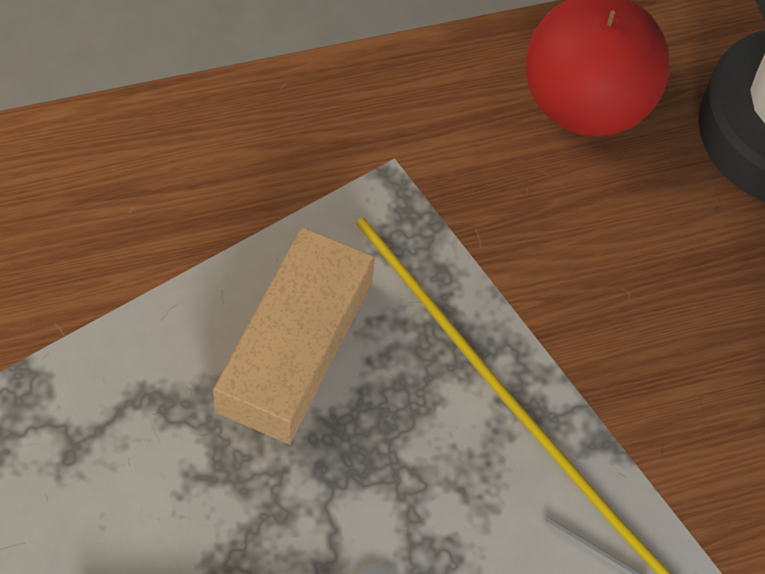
point-to-point distance the surface at (77, 215)–the box at (294, 336) (inches) ... 6.0
the box at (294, 336) camera range (inches) ... 31.9
the surface at (610, 64) z-depth (inches) ... 33.7
